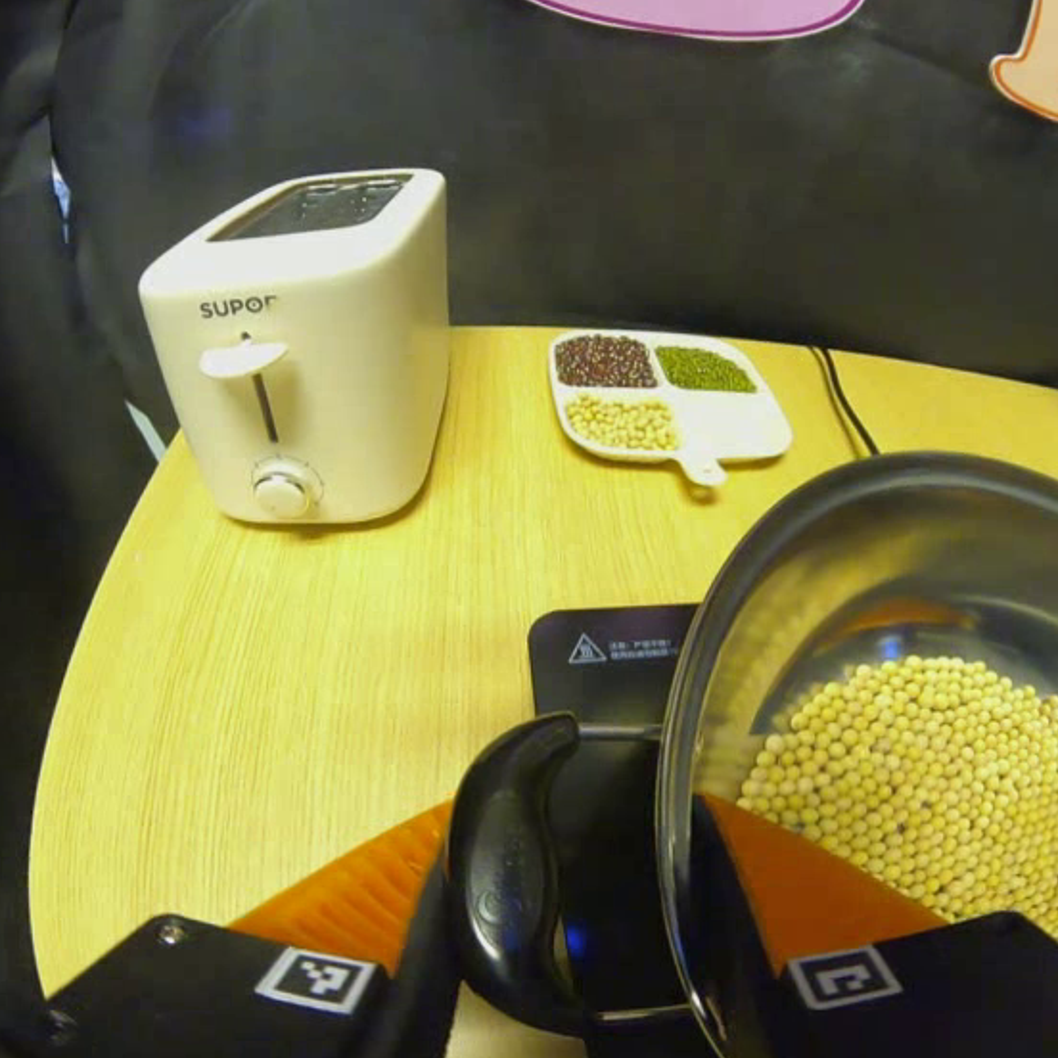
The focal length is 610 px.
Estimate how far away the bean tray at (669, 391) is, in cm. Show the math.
Real size ≈ 16.0 cm
Edge pixels: (554, 395), (788, 424)
Size in the image = √((788 − 554)² + (424 − 395)²) = 236 px
Depth = focal length × real size ÷ size in the image = 610 × 16.0 ÷ 236 = 41.4 cm
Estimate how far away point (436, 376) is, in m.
0.34
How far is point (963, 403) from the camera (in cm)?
47.6
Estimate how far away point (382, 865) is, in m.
0.10
